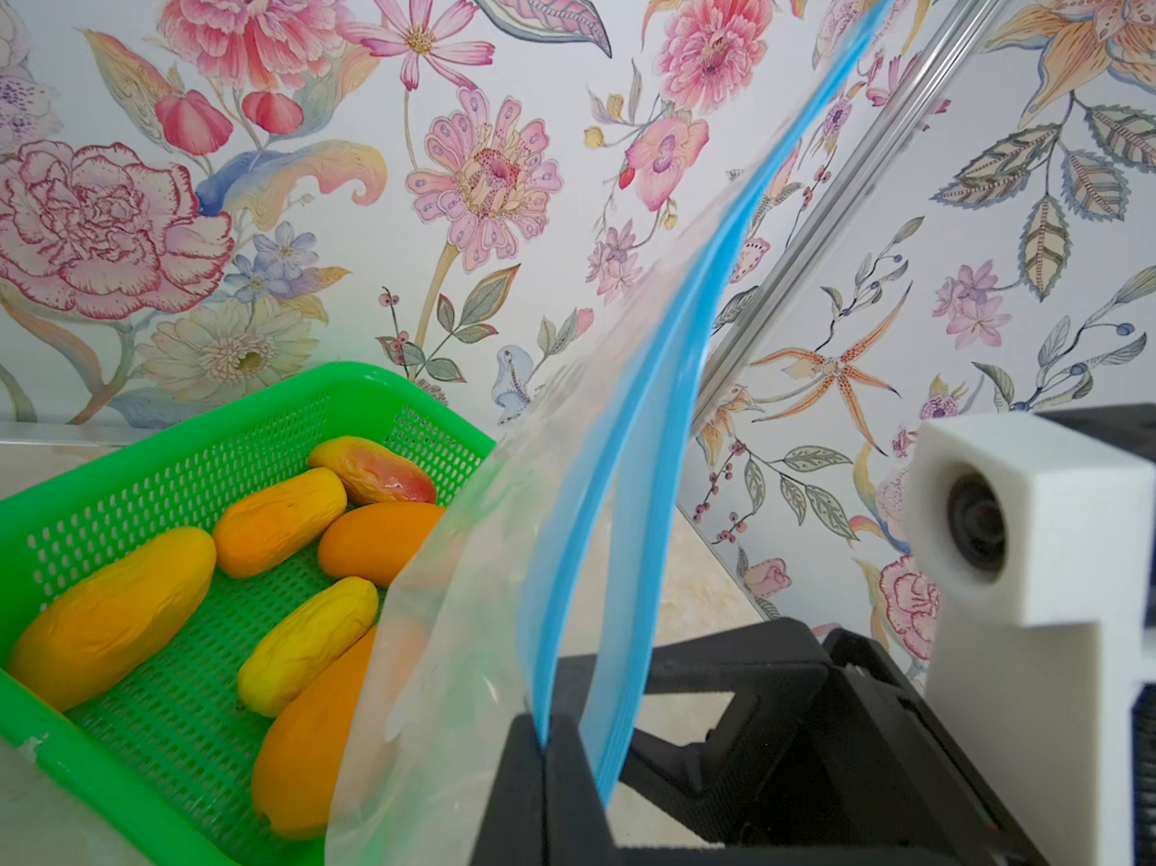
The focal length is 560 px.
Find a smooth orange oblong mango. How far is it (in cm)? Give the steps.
Location: (374, 472)
Edge pixels: (317, 447), (418, 502)
Size in the image = sqrt((418 - 317)^2 + (502 - 447)^2) = 115 px
Actual size ≈ 9.9 cm
Distance from the camera = focal length * actual size / size in the image = 560 * 9.9 / 115 = 48.2 cm
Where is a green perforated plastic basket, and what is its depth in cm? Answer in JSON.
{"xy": [153, 750], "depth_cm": 31.6}
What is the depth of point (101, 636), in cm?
29.8
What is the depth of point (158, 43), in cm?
35.1
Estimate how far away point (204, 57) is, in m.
0.366
